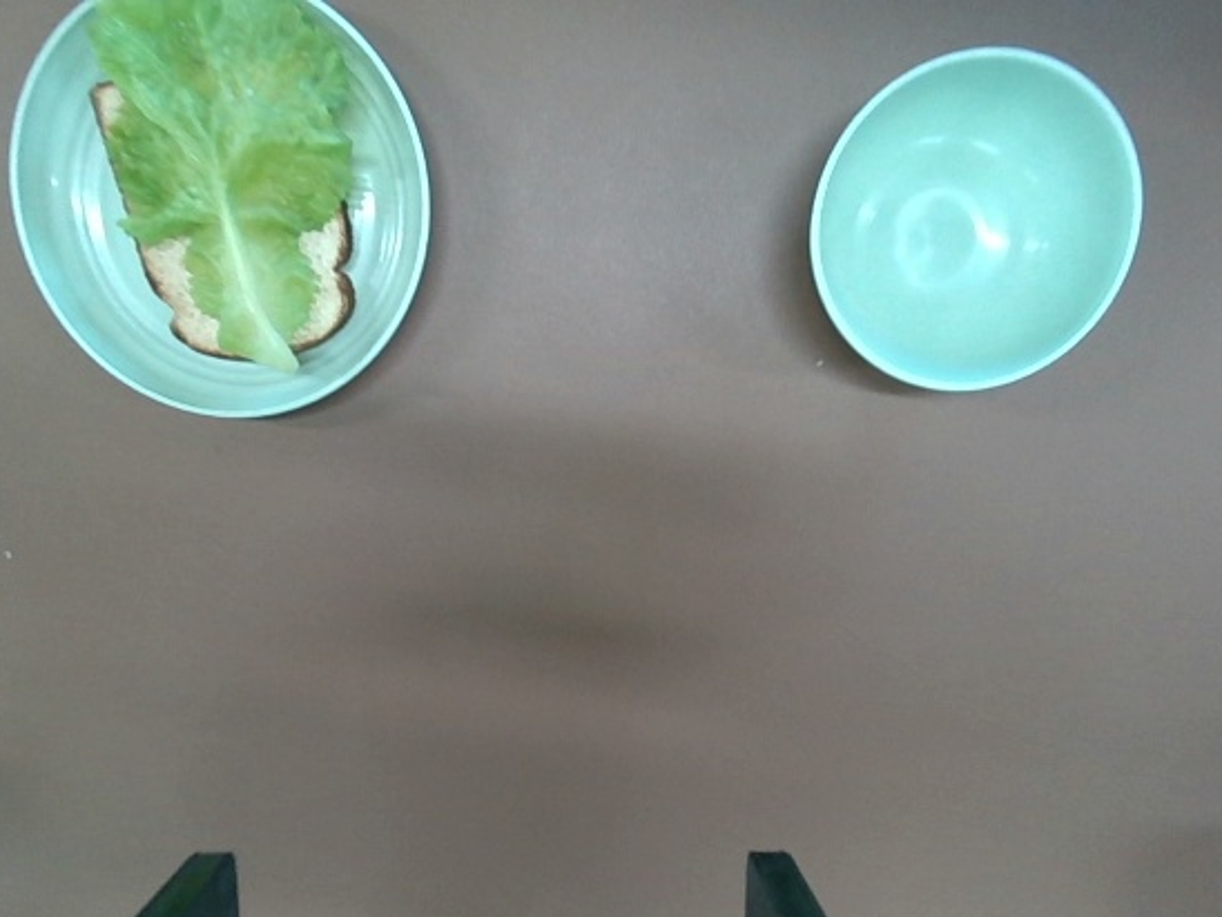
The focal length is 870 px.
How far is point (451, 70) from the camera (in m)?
0.403
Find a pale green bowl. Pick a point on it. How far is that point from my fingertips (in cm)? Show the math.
Where the fingertips would meet: at (494, 872), depth ≈ 16.4 cm
Pale green bowl: at (975, 224), depth ≈ 39.0 cm
Ahead = object depth - fingertip depth = 39.0 - 16.4 = 22.6 cm
Right of the fingertips ≈ 20.4 cm
Down from the fingertips ≈ -20.8 cm
Total distance = sqrt(ahead^2 + right^2 + down^2) = sqrt(22.6^2 + 20.4^2 + (-20.8)^2) = 36.9 cm
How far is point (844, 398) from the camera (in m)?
0.430
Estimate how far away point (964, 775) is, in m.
0.477
